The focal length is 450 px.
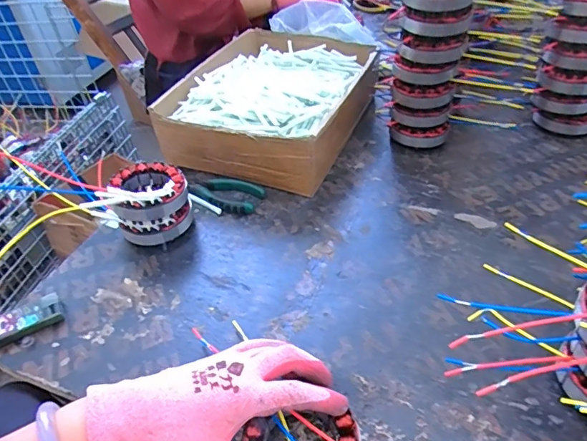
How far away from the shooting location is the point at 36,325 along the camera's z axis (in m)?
0.452

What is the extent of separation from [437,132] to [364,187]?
145 mm

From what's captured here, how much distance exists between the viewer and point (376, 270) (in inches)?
19.29

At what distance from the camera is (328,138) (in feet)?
1.910

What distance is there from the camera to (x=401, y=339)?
16.86 inches

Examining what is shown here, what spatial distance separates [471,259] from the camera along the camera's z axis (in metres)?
0.494

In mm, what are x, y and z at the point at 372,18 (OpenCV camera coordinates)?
(180, -461, 1028)

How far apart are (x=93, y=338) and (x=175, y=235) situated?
0.145 m

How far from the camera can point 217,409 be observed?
1.006ft

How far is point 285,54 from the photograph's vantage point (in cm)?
77.2

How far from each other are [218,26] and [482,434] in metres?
0.835

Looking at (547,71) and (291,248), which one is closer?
(291,248)

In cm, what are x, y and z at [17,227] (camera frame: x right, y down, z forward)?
(-63.8, 1.6, 104.1)

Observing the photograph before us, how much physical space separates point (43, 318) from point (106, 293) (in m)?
0.063

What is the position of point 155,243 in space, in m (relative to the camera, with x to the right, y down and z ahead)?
(-0.161, 0.026, 0.525)

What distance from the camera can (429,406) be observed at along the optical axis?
1.235 ft

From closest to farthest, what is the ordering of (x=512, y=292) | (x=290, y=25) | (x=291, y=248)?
(x=512, y=292) < (x=291, y=248) < (x=290, y=25)

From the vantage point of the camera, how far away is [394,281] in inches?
18.85

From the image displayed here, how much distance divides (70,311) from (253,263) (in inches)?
7.79

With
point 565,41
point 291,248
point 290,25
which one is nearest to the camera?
point 291,248

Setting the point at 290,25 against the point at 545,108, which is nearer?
the point at 545,108

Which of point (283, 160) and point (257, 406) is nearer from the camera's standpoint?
point (257, 406)

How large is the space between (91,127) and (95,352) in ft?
3.148
